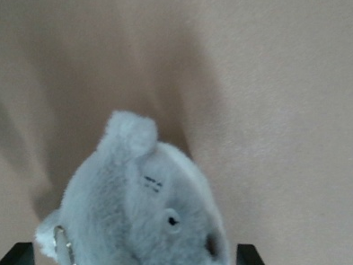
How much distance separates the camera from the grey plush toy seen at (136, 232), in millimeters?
The depth is 129 millimeters.
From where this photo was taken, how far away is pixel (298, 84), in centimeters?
Pixel (298, 84) sits about 18.0 centimeters away.
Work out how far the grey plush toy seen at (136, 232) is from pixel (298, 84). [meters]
It comes to 0.111 meters.
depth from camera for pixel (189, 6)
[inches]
The camera is 6.3 inches from pixel (189, 6).
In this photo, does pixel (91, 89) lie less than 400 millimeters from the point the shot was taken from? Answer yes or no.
yes
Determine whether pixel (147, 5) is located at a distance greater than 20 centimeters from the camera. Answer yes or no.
no
